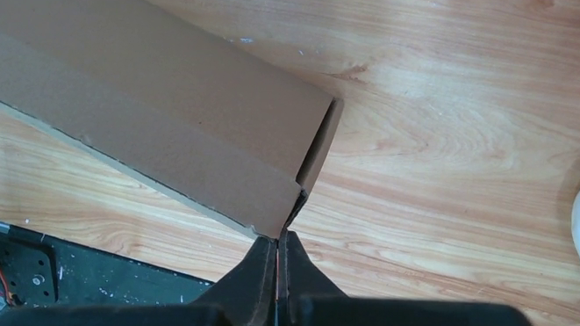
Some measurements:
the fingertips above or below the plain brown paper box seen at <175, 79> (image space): below
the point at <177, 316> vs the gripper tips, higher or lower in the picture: lower
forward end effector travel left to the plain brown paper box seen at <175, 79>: 7.8 cm
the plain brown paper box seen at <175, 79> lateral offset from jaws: 4.3 cm to the left
